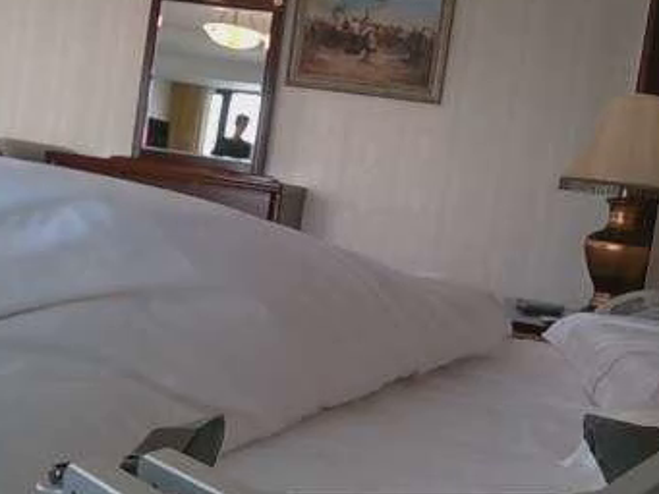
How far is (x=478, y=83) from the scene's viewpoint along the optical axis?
146.47 inches

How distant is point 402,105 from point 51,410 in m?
3.320

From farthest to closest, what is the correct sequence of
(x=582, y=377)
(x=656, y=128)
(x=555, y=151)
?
1. (x=555, y=151)
2. (x=656, y=128)
3. (x=582, y=377)

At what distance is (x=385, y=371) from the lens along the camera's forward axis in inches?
42.76

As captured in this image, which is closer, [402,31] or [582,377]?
[582,377]

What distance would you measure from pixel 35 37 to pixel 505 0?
246.5 cm

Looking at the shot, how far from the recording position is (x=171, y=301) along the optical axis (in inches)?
30.24

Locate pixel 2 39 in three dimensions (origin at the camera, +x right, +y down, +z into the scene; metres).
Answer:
(-1.747, -1.116, 4.155)

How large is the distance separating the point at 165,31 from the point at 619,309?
2.790 meters

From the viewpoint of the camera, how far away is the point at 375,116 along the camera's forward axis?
3.818 m

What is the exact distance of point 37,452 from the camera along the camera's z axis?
61.4cm

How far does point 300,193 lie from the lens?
3.851 metres

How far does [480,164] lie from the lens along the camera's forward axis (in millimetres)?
3734

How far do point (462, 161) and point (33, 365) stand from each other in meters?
3.273

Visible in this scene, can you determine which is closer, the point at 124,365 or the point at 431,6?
the point at 124,365

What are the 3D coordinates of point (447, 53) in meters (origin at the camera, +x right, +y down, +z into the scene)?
(0.586, -0.962, 3.734)

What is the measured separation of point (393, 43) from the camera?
3.777m

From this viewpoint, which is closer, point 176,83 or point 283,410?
point 283,410

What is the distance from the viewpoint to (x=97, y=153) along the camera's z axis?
408.7 cm

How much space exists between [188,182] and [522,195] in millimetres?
1608

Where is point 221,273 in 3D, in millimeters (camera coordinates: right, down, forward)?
(-115, 28, 819)

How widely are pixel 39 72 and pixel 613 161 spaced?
3.104m

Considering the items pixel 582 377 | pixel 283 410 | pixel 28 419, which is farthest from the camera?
pixel 582 377
